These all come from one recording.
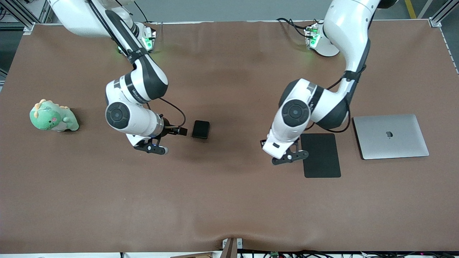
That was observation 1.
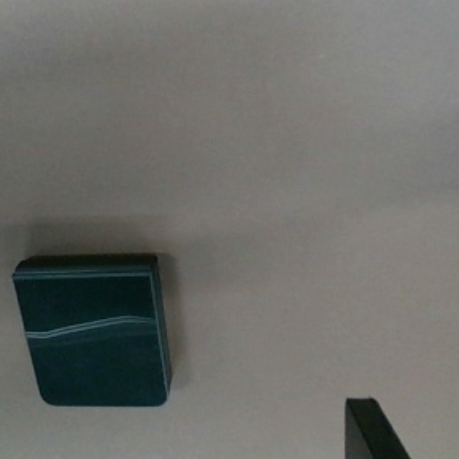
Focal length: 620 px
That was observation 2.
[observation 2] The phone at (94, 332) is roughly 7 centimetres across.
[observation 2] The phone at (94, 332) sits 30 centimetres from the camera.
